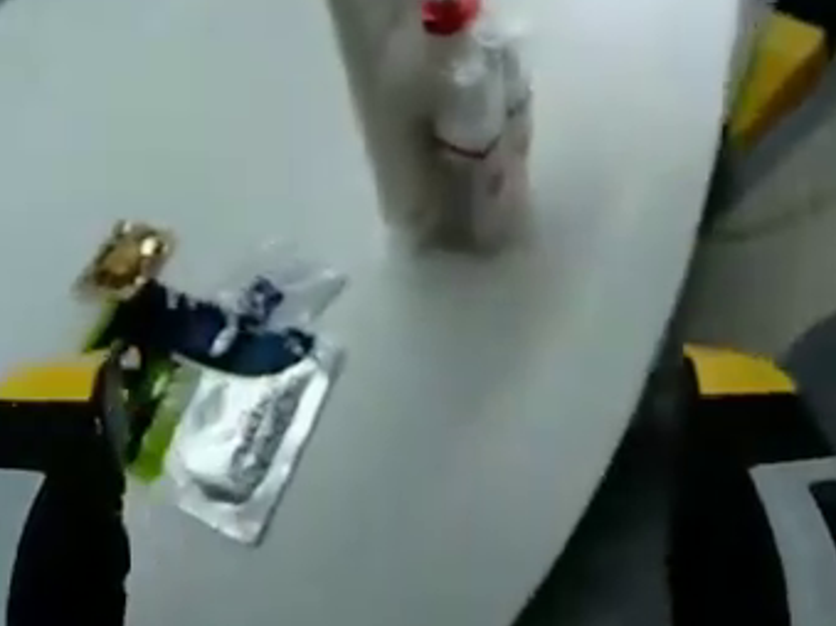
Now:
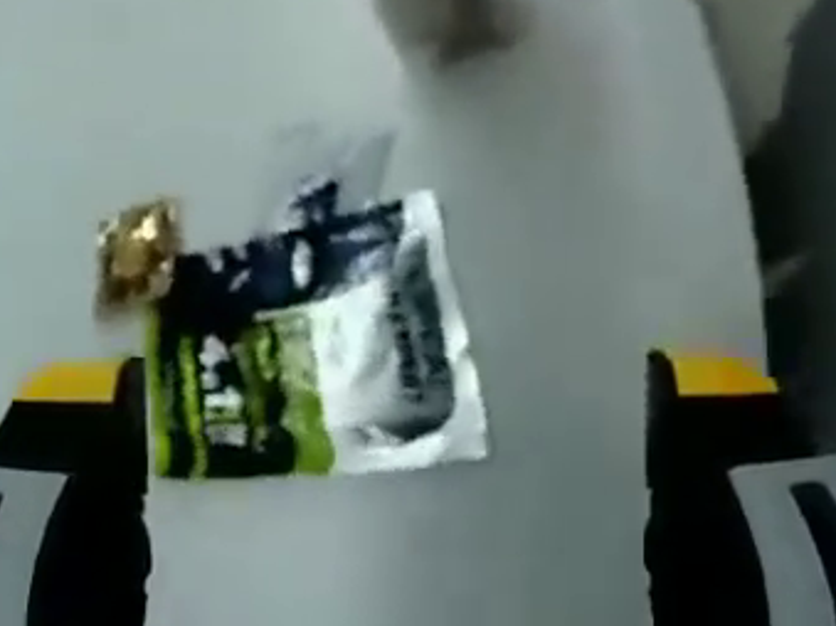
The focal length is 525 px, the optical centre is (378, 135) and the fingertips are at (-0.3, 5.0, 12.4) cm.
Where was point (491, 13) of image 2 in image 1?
[475, 225]
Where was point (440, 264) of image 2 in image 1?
[312, 398]
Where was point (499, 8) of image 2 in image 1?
[484, 223]
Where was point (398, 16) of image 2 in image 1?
[391, 194]
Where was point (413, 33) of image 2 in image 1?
[401, 213]
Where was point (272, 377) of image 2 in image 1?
[155, 398]
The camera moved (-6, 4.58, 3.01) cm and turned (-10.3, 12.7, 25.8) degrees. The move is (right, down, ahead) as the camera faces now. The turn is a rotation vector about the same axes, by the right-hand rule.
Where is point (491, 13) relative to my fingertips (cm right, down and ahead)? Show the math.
Match in image 1: (475, 225)
Lens distortion: small
With the camera's turn undone = (475, 225) rotated by (10.3, -12.7, -25.8) degrees = (369, 108)
Disparity in x = 369 - 491 = -122 px
Pixels from centre = 369 - 378 = -9 px
Depth = (focal length * move right - pixels from centre * move ahead) / disparity = (525 * (-6) - (-9) * 3.01) / (-122) = (-3150 - (-27.09)) / (-122) = -3122.91 / (-122) = 25.6 cm
Right of the camera ≈ 5.7 cm
Down from the camera ≈ -6.2 cm
Offset = (right, down, depth) - fingertips = (5.7, -6.2, 25.6) - (-0.3, 5.0, 12.4) = (6.0, -11.2, 13.2) cm
Between the fingers? no
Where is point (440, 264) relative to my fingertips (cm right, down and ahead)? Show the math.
Match in image 1: (312, 398)
Lens distortion: large, but it mostly cancels out here
With the camera's turn undone = (312, 398) rotated by (10.3, -12.7, -25.8) degrees = (300, 324)
Disparity in x = 300 - 440 = -140 px
Pixels from centre = 300 - 378 = -78 px
Depth = (focal length * move right - pixels from centre * move ahead) / disparity = (525 * (-6) - (-78) * 3.01) / (-140) = (-3150 - (-234.78)) / (-140) = -2915.22 / (-140) = 20.8 cm
Right of the camera ≈ 2.5 cm
Down from the camera ≈ 5.3 cm
Offset = (right, down, depth) - fingertips = (2.5, 5.3, 20.8) - (-0.3, 5.0, 12.4) = (2.8, 0.3, 8.4) cm
Between the fingers? no
